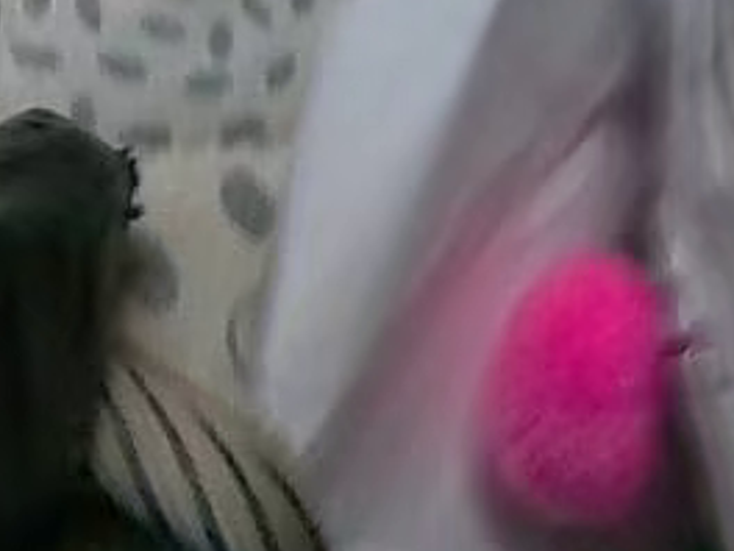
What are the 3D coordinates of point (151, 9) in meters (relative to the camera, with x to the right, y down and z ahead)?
(-0.022, -0.027, 0.114)

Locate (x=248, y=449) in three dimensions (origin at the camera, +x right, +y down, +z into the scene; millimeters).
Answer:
(-10, 14, 95)

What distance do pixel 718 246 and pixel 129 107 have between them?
0.06 meters

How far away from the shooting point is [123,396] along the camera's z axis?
9.6cm

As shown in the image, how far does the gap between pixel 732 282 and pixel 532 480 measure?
2.4 centimetres

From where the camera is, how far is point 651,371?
0.285 ft

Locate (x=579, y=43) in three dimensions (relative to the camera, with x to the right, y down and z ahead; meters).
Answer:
(0.023, -0.025, 0.122)

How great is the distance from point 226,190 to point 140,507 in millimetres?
31

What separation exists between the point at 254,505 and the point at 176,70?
4.4 centimetres

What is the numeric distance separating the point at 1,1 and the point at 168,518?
5.2 cm

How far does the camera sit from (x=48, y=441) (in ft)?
0.27

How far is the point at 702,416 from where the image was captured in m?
0.08

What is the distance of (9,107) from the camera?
4.10 inches

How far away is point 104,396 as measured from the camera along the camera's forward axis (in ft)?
0.31

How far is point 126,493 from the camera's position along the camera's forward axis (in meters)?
0.09

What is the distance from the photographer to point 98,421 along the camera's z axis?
0.09 metres

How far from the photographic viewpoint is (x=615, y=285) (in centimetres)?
9.4
